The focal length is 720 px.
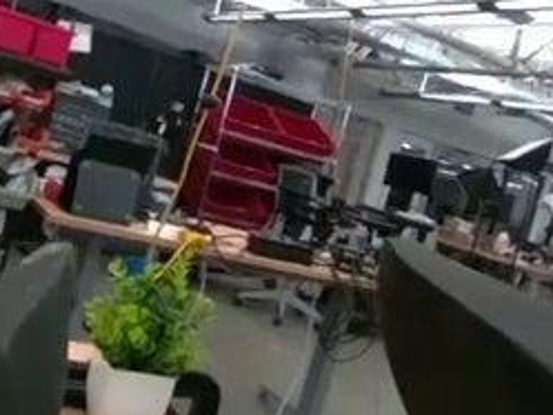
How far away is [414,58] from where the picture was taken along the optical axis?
204.46 inches

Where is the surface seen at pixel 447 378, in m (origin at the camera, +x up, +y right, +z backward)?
(-0.020, 0.020, -0.091)

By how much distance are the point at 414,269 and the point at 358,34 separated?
5214mm

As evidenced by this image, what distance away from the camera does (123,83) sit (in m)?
4.580

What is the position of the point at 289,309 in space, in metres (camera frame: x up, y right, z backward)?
(-0.690, 0.068, -5.058)

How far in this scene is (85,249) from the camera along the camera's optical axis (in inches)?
100.44

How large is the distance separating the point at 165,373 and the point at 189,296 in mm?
74

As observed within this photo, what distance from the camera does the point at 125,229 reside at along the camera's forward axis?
232.3cm

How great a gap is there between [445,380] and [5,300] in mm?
53

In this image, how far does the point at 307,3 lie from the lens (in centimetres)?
498.1

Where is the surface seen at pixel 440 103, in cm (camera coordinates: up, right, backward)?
(74.6, 113.1, -526.7)

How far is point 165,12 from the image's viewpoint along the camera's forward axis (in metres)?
4.713

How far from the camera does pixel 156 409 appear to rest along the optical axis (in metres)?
0.674

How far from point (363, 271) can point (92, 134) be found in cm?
130.4

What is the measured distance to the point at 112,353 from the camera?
64.8cm

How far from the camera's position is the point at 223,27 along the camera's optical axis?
4862mm
